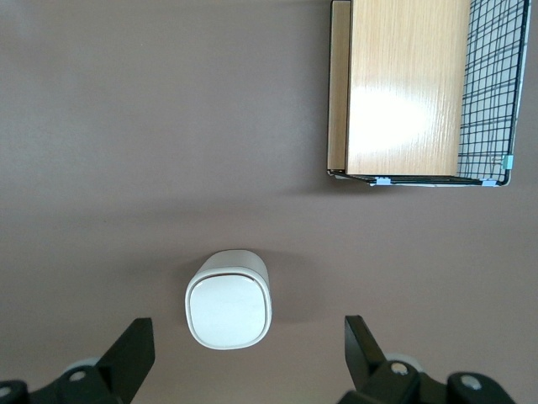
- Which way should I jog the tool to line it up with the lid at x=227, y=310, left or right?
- left
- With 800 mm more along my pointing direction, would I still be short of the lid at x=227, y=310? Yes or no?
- no
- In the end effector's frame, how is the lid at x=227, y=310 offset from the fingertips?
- left by 62 mm, down by 157 mm, forward by 326 mm
